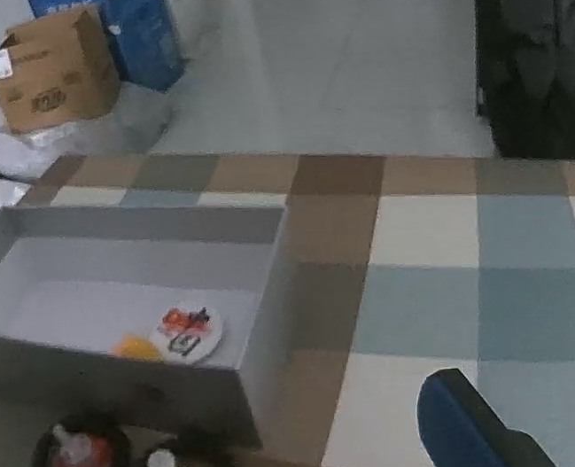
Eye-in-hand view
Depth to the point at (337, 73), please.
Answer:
55.6 inches
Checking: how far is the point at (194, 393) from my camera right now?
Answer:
8.2 inches
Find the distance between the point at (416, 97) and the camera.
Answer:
49.7 inches
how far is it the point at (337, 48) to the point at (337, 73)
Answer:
6.5 inches
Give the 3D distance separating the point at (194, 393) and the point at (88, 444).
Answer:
2.7 inches
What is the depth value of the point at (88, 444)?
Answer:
9.0 inches
